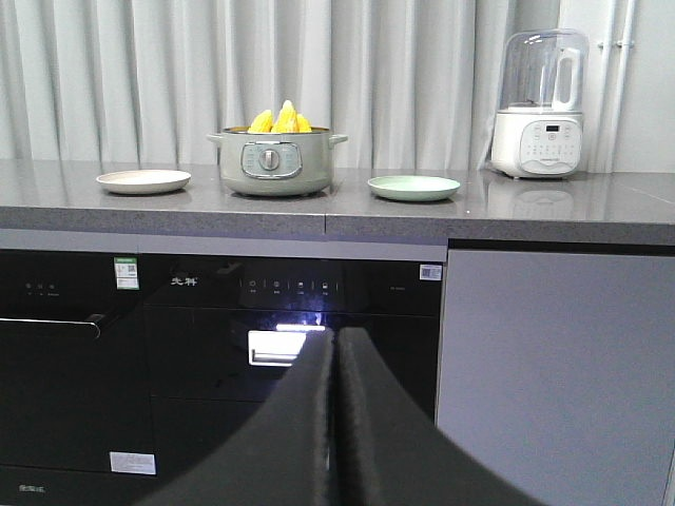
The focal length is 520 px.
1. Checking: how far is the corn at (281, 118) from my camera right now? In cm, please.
115.0 cm.
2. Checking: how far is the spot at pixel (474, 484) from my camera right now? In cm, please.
6.3 cm.
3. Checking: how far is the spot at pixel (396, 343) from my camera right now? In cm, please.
102.3 cm.
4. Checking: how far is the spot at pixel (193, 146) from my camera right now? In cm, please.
158.7 cm.
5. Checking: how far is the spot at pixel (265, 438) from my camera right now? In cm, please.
7.4 cm.
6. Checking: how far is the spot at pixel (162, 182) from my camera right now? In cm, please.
109.8 cm.
